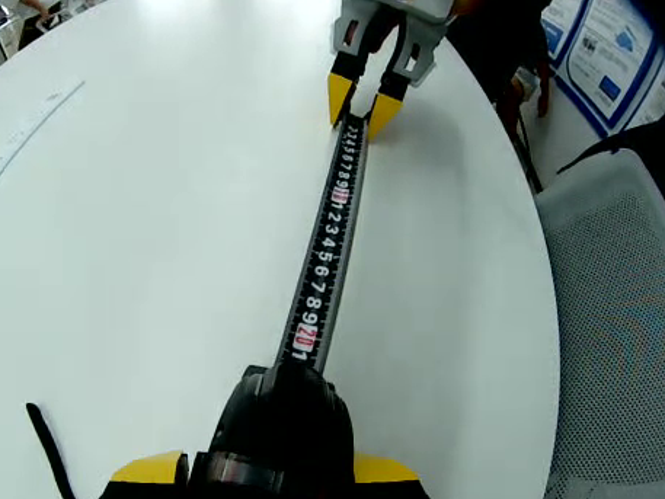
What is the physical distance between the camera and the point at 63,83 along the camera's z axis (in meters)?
0.28

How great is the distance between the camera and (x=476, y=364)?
0.18 meters

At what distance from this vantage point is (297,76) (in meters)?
0.32

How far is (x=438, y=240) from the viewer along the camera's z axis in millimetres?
228

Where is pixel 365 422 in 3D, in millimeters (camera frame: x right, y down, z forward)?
(22, 94, 151)

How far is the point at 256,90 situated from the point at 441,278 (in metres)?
0.25

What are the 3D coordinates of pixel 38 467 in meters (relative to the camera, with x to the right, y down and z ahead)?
(-0.174, 0.124, 0.083)

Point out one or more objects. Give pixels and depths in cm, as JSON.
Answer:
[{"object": "tape measure", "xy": [274, 429], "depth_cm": 7.4}]

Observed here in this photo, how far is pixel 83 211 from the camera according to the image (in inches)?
7.04

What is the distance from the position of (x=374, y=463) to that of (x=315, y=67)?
394mm

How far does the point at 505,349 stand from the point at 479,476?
92mm

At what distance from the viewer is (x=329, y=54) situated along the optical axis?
372 mm

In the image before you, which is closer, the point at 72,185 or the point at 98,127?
the point at 72,185

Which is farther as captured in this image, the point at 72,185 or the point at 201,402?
the point at 72,185

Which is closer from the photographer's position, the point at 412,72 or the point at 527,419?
the point at 527,419

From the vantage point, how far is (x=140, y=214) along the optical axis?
7.35 inches

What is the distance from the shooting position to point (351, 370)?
0.17m

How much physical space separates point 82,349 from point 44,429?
0.195 feet
